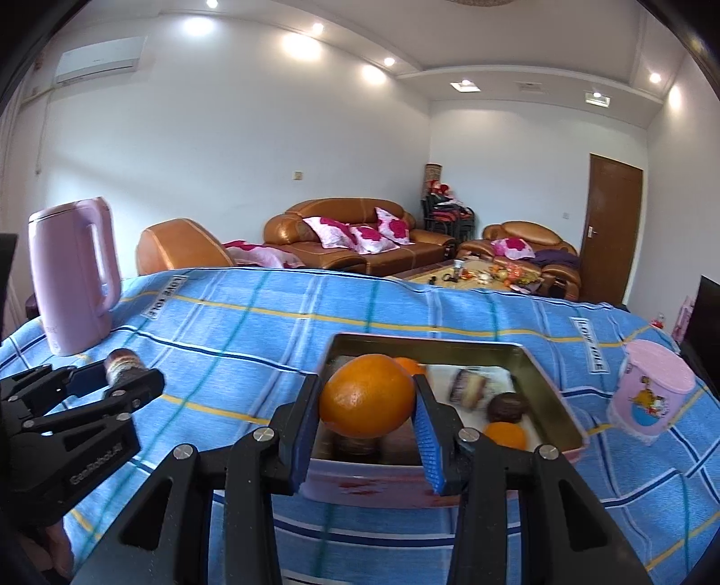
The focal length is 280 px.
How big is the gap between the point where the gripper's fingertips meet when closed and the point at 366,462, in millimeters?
76

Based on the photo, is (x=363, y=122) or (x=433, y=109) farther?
(x=433, y=109)

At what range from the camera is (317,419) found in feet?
0.33

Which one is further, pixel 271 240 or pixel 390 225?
pixel 390 225

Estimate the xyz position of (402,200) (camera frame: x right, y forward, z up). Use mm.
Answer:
(572, 3745, 1587)

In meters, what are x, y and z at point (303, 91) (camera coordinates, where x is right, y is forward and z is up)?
(-0.602, 2.109, 2.215)

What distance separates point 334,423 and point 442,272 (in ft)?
5.91

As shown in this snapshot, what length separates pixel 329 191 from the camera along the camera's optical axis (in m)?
2.82

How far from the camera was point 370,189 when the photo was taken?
3.24 metres

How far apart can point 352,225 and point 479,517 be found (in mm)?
2670

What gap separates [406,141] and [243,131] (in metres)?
2.47

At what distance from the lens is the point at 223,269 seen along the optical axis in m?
0.39

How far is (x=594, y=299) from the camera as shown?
9.537ft

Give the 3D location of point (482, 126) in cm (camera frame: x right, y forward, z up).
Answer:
(183.8, 327.9, 283.3)

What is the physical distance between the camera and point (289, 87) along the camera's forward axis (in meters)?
1.98

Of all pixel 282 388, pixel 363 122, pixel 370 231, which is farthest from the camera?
pixel 363 122

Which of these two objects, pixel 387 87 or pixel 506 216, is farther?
pixel 506 216

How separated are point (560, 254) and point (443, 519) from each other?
3.46 meters

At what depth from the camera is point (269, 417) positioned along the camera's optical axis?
0.671 ft

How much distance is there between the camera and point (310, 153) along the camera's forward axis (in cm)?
248.6

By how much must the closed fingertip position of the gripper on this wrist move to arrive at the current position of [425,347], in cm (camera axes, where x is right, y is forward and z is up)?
(6.1, 13.6, 0.0)

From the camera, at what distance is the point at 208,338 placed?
0.971 ft

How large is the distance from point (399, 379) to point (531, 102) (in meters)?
4.71

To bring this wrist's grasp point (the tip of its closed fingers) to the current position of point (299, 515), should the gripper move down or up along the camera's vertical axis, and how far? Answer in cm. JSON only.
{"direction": "down", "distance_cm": 9.2}

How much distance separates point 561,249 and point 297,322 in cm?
361.1

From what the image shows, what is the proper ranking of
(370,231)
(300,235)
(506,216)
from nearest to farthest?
(300,235)
(370,231)
(506,216)

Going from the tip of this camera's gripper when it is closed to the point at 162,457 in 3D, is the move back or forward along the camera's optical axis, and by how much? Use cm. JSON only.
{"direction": "forward", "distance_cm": 1.9}
